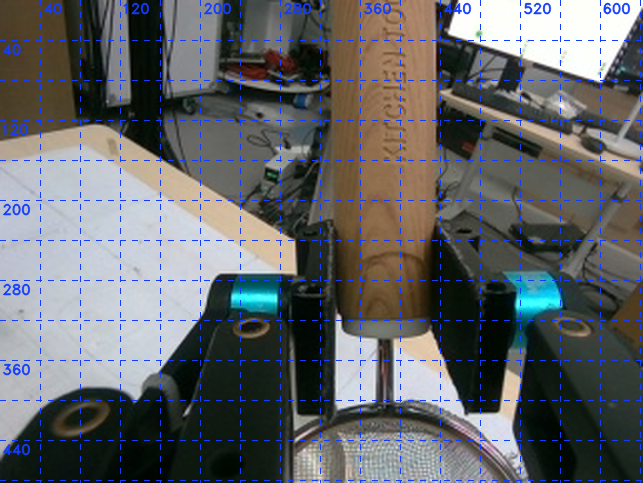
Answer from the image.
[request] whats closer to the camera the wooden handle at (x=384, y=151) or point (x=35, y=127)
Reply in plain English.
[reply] Going with the wooden handle at (x=384, y=151).
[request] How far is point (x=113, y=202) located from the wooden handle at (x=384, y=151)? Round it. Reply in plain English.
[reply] approx 61 cm
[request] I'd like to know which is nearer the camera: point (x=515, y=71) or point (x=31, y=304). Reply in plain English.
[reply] That would be point (x=31, y=304).
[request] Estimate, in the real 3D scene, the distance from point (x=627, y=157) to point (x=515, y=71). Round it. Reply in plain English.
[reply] The distance is about 55 cm.
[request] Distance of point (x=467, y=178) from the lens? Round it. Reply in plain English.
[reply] The depth is 207 cm.
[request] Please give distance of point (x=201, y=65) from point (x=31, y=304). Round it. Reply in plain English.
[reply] My estimate is 237 cm.
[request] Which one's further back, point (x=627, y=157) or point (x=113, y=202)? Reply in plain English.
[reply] Farther: point (x=627, y=157)
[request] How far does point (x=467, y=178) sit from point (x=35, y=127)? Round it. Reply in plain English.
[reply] Roughly 190 cm in a straight line.
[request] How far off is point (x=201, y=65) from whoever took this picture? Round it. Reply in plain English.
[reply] 253 cm from the camera.
